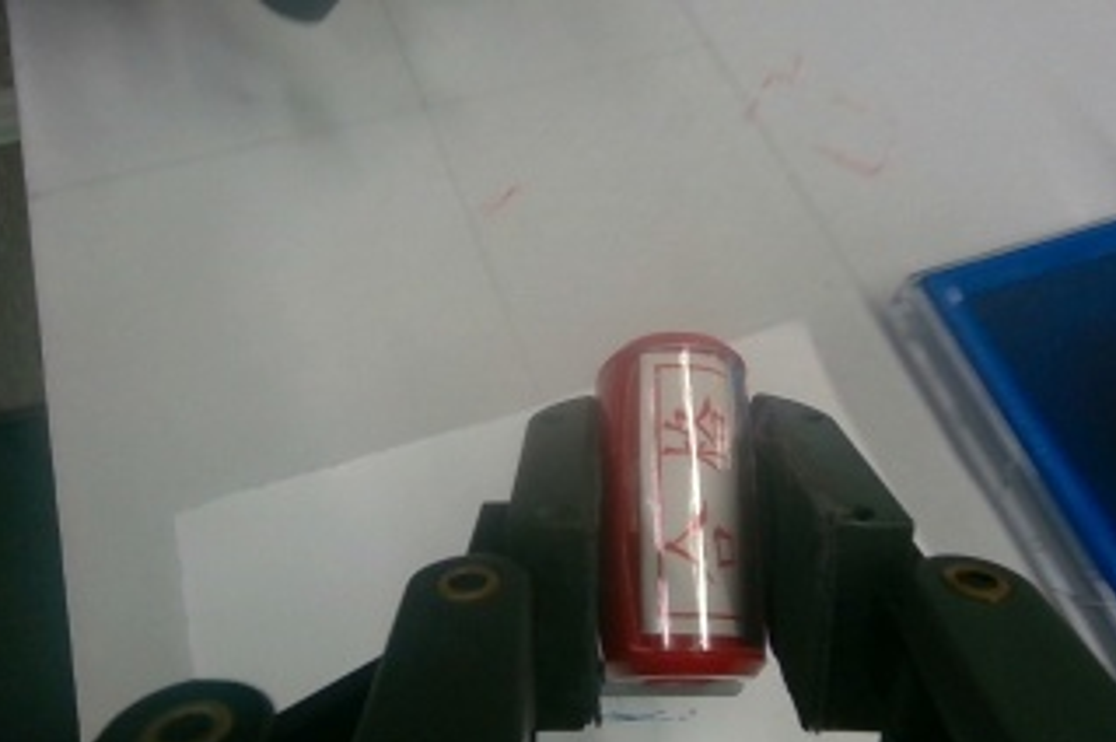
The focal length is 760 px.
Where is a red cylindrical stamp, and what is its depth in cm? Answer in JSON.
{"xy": [683, 617], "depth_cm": 8.4}
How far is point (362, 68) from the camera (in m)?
0.225
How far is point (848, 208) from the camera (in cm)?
21.5
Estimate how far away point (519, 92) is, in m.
0.225
